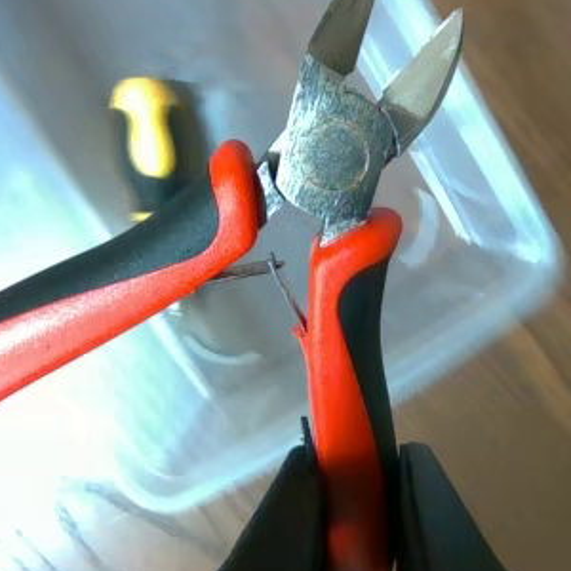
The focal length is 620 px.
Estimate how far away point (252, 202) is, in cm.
8.2
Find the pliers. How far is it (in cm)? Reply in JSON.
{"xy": [88, 297], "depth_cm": 8.2}
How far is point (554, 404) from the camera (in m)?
0.333
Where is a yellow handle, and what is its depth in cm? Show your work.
Location: (143, 99)
Edges: (141, 173), (144, 78)
Apparent span = √((144 − 141)² + (173 − 78)²) = 95 px
Actual span ≈ 4.7 cm
Distance = focal length × actual span / apparent span = 620 × 4.7 / 95 = 30.7 cm
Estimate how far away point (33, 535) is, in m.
0.334
